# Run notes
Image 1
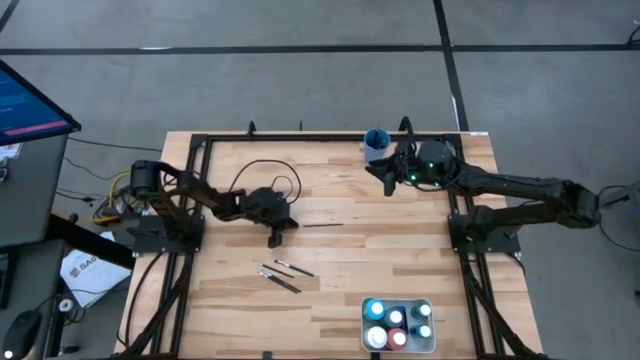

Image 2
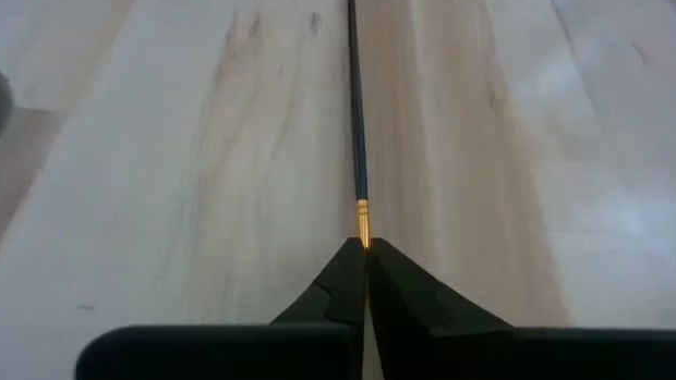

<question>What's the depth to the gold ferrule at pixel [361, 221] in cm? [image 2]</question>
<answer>11.8 cm.</answer>
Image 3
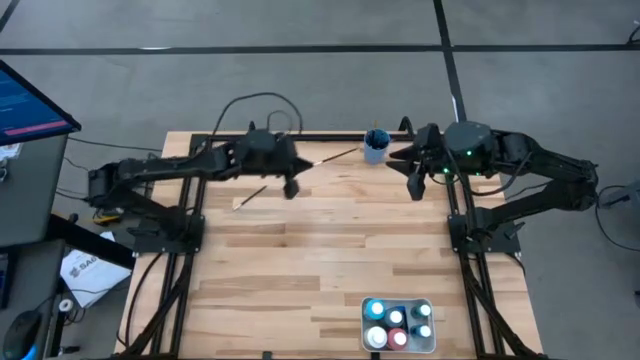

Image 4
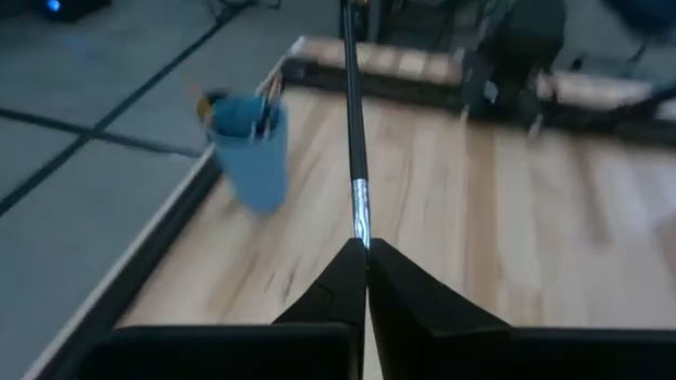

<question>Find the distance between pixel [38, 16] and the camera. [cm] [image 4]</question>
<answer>282.5 cm.</answer>
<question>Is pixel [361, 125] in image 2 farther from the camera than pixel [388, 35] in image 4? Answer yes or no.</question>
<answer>No.</answer>
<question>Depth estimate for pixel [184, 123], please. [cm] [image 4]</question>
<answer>191.4 cm.</answer>
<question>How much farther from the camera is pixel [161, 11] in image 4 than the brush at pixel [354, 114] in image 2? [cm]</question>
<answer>277.8 cm.</answer>
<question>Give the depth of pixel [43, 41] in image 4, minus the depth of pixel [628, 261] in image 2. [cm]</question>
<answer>242.8 cm.</answer>
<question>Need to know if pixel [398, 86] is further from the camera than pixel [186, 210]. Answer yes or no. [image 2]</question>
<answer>Yes.</answer>
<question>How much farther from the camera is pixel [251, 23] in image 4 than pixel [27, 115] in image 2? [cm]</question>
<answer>262.9 cm.</answer>
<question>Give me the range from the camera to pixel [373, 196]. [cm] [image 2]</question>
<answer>12.4 cm.</answer>
